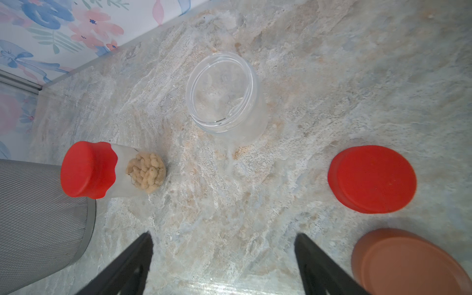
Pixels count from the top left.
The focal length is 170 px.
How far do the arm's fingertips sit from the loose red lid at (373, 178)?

Around 17.0 centimeters to the loose red lid at (373, 178).

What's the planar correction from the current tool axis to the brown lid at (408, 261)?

I'd say 17.3 centimeters right and 7.2 centimeters down.

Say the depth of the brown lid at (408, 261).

About 15.7 centimeters from the camera.

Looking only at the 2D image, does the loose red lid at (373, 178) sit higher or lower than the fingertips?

The loose red lid at (373, 178) is higher in the 2D image.

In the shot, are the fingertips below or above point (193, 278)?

In the shot, the fingertips are above point (193, 278).

